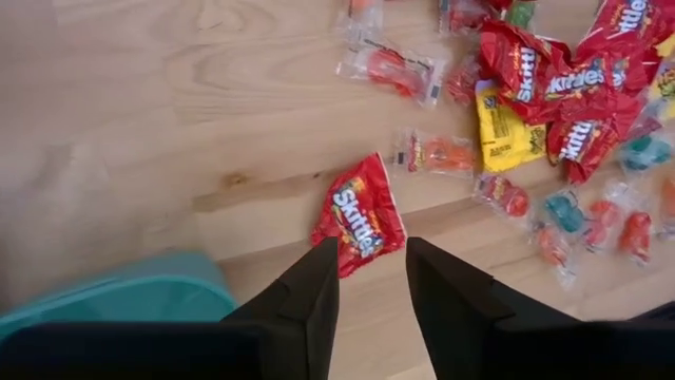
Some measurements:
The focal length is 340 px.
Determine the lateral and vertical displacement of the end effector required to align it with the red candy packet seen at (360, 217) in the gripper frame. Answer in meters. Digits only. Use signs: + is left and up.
[-0.004, -0.048]
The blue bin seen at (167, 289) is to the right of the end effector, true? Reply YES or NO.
NO
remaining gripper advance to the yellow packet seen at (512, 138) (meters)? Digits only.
0.177
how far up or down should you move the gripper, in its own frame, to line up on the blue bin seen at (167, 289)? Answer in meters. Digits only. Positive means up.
-0.088
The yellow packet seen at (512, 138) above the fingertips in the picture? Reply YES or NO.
YES
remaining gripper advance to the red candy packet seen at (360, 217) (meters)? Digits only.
0.135
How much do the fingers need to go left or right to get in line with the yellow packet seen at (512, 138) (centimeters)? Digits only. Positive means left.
-12.8
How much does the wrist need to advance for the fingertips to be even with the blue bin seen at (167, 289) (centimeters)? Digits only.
10.2
